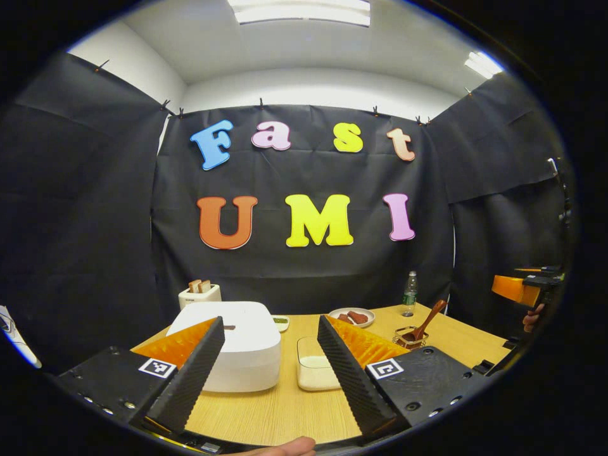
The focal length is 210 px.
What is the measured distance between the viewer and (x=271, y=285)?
89.3 cm

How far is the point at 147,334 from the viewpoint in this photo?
2.113 ft

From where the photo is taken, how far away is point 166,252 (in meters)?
0.848

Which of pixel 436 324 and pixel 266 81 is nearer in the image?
pixel 436 324

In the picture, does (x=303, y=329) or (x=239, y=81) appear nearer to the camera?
(x=303, y=329)

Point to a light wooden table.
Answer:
(268,411)

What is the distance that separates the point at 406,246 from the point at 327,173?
59.2cm

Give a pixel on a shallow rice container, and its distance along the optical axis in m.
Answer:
(312, 371), 0.346 m

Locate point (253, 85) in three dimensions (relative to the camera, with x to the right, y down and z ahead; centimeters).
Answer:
(-32.5, -120.4, 110.2)

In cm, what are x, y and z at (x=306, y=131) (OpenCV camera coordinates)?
(3.1, -61.7, 102.3)

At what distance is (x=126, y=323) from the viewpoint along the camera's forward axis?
1.807ft

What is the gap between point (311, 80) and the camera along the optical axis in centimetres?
115.3

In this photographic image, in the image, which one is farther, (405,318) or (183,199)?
(183,199)

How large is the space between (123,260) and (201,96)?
1.333 meters

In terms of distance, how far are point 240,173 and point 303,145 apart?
0.371 meters

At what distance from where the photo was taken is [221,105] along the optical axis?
1.024 meters

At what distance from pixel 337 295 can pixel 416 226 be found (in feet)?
1.914

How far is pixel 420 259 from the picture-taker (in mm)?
936

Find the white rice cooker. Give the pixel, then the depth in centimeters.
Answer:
(239, 348), 27.5 centimeters

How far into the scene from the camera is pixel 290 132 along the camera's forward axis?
1.014 metres
